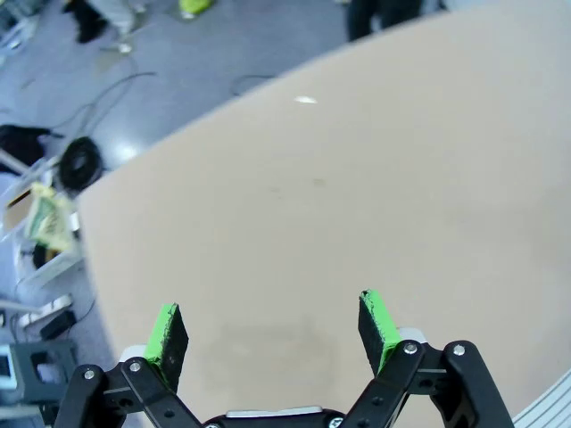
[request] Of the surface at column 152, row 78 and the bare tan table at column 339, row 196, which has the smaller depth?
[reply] The nearer one is the bare tan table at column 339, row 196.
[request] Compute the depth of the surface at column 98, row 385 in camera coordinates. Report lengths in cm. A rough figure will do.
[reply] Around 8 centimetres.
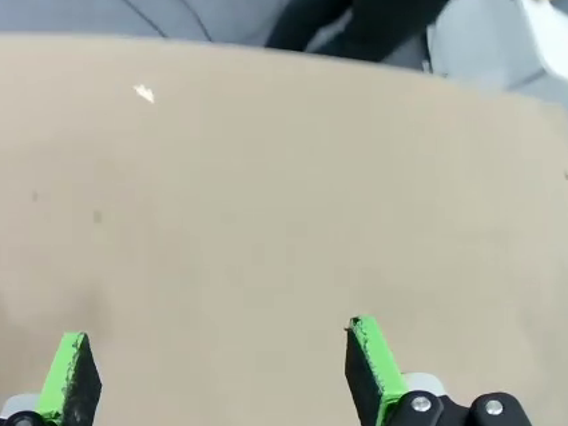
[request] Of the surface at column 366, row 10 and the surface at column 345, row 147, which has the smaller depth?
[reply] The nearer one is the surface at column 345, row 147.
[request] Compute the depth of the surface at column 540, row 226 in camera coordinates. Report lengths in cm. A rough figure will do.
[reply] Around 68 centimetres.
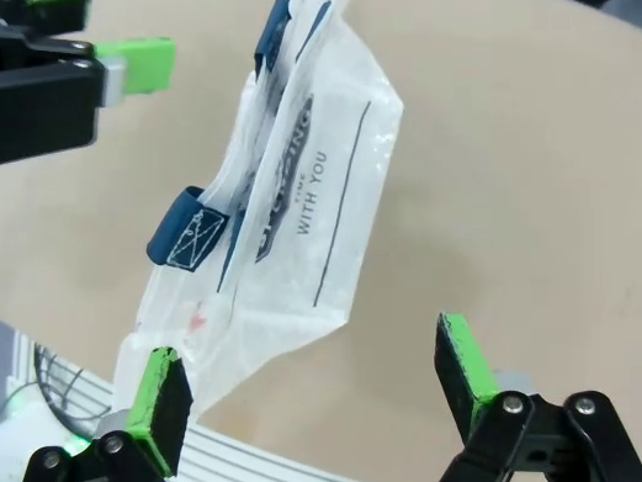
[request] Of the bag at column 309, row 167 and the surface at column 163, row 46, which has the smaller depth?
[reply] The nearer one is the surface at column 163, row 46.
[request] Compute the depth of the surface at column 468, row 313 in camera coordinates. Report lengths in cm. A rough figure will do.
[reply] Around 44 centimetres.
